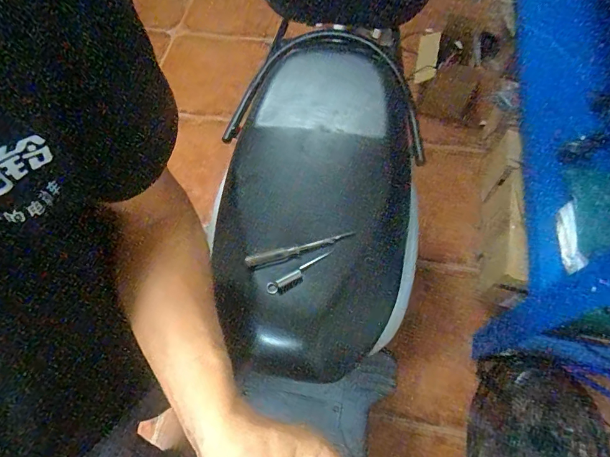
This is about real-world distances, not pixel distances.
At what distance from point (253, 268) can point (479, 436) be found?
81.4cm

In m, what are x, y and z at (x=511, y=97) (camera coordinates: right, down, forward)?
(0.700, -0.445, 1.402)

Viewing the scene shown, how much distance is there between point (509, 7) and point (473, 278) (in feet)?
4.25

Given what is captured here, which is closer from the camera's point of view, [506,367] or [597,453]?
[597,453]

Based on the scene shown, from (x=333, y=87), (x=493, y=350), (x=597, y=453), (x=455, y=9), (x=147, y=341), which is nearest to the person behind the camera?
(x=147, y=341)

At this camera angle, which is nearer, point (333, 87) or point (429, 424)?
point (333, 87)

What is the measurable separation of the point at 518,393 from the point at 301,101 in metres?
0.88

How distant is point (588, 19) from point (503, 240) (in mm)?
736

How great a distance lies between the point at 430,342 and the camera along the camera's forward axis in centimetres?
124.3

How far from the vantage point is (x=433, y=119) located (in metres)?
1.59

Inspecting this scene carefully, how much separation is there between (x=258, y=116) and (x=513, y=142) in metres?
0.99

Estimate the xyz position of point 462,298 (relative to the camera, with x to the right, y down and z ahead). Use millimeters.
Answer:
(502, 223, 1312)

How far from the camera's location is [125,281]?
0.34 meters

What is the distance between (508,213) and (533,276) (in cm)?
21.2

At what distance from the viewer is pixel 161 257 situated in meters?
0.33

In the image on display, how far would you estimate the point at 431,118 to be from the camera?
1584 millimetres

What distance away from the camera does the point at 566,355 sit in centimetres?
113.1

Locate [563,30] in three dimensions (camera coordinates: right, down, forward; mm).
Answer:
(833, -642, 1337)

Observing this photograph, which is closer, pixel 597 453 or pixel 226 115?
pixel 597 453

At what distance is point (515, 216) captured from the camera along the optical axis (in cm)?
124.5

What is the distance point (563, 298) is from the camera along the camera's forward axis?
111.1 cm

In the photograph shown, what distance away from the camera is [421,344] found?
1.25m

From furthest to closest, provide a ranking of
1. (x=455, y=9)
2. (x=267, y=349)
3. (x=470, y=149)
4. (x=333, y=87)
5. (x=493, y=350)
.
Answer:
(x=455, y=9) > (x=470, y=149) > (x=493, y=350) > (x=333, y=87) > (x=267, y=349)
